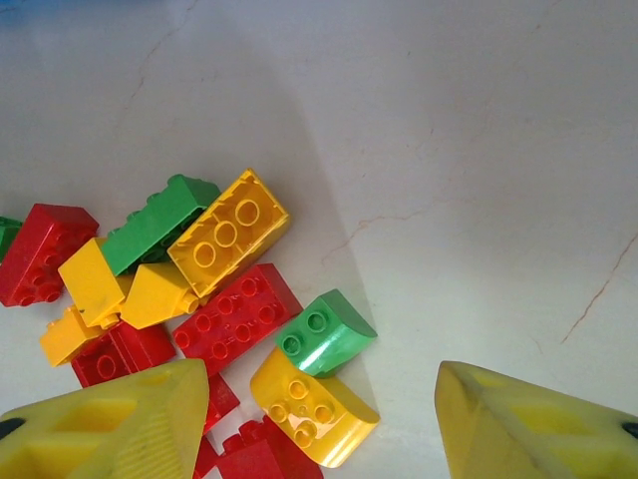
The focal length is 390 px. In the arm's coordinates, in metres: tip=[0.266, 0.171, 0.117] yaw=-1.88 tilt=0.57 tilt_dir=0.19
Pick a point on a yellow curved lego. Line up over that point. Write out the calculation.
Yellow curved lego: at (313, 404)
Spot straight below the gripper: (384, 313)
Offset right in the image ≈ -0.030 m
Offset up in the image ≈ -0.041 m
Image right, in the arm's axes = (cos(yaw), sin(yaw)) = (cos(-1.88), sin(-1.88)) = (-0.304, -0.953)
Image up, in the arm's axes = (-sin(yaw), cos(yaw)) = (0.953, -0.304)
Move = offset right · image right + offset up · image up = -0.030 · (-0.304, -0.953) + (-0.041) · (0.953, -0.304) = (-0.030, 0.041) m
Target = tip + move = (0.266, 0.171) + (-0.030, 0.041) = (0.236, 0.212) m
Distance to move = √((-0.030)² + 0.041²) = 0.051 m
Already lined up (within 0.02 m)? 0.051 ≥ 0.02, so no
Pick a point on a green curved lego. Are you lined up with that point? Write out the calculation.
Green curved lego: at (324, 330)
Spot straight below the gripper: (384, 313)
Offset right in the image ≈ -0.022 m
Offset up in the image ≈ -0.004 m
Image right, in the arm's axes = (cos(yaw), sin(yaw)) = (cos(-1.88), sin(-1.88)) = (-0.304, -0.953)
Image up, in the arm's axes = (-sin(yaw), cos(yaw)) = (0.953, -0.304)
Move = offset right · image right + offset up · image up = -0.022 · (-0.304, -0.953) + (-0.004) · (0.953, -0.304) = (0.003, 0.022) m
Target = tip + move = (0.266, 0.171) + (0.003, 0.022) = (0.269, 0.193) m
Distance to move = √(0.003² + 0.022²) = 0.022 m
Lined up (within 0.02 m)? 0.022 ≥ 0.02, so no
